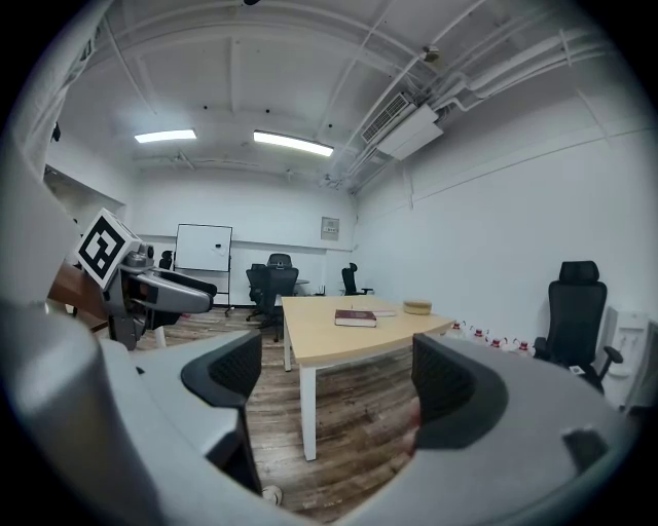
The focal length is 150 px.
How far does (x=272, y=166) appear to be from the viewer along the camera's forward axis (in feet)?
9.085

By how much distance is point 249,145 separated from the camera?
239.2cm

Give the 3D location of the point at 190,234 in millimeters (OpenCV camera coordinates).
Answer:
(-2835, -476, 2394)

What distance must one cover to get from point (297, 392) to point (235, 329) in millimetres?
1578

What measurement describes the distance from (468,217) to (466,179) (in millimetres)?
476

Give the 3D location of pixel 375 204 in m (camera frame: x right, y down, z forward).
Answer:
(0.880, -1.140, 3.114)

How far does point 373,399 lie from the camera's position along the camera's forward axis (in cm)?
97.4

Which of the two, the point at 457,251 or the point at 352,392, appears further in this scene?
the point at 457,251

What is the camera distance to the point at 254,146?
244.1 cm

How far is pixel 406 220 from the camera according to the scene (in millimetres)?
2313

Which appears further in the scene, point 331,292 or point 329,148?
point 331,292

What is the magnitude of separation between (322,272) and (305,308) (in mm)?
2552

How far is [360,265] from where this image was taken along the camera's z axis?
3550 mm

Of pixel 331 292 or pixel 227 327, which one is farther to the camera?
pixel 331 292

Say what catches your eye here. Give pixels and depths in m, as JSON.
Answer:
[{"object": "pale book", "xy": [382, 311], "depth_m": 0.954}, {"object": "red book", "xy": [355, 317], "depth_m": 0.788}]

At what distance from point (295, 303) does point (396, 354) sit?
4.787ft

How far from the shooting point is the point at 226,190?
2.808 meters

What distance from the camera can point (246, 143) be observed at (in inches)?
91.55
